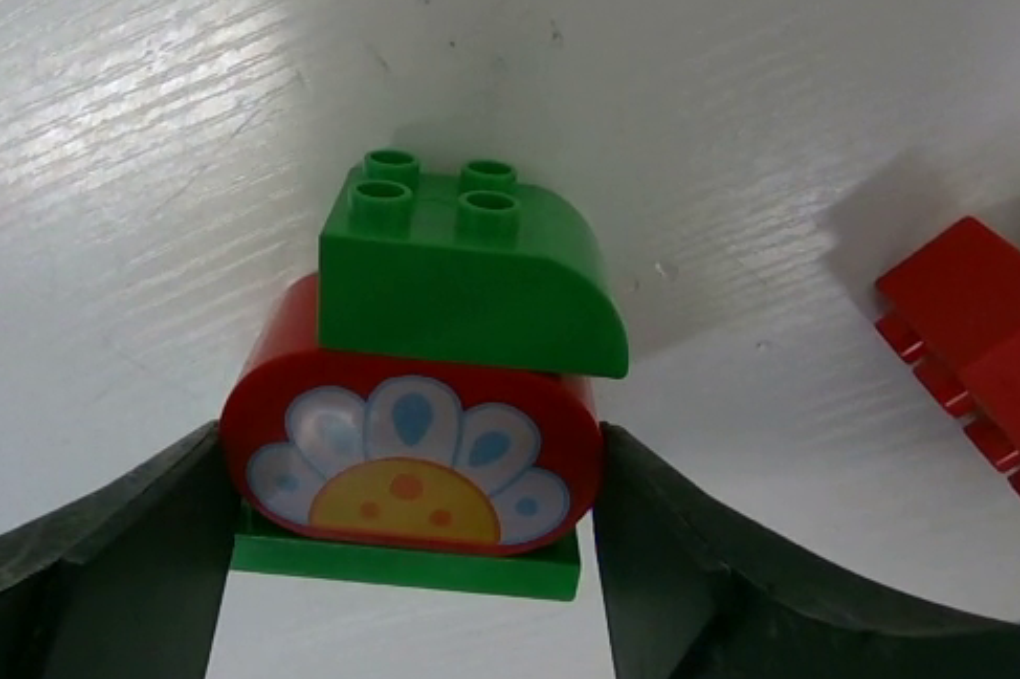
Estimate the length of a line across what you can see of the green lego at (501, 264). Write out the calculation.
Actual span ~ 4.1 cm
Edges: (322, 245), (601, 276)
Apparent span = sqrt((601 - 322)**2 + (276 - 245)**2) = 281 px
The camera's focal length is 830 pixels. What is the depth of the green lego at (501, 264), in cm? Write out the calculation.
Depth = focal length * actual span / apparent span = 830 * 4.1 / 281 = 12.1 cm
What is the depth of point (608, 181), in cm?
14.4
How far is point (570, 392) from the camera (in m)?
0.127
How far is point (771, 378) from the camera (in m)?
0.161
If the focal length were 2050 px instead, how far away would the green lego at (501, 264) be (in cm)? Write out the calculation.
Depth = focal length * actual span / apparent span = 2050 * 4.1 / 281 = 29.9 cm
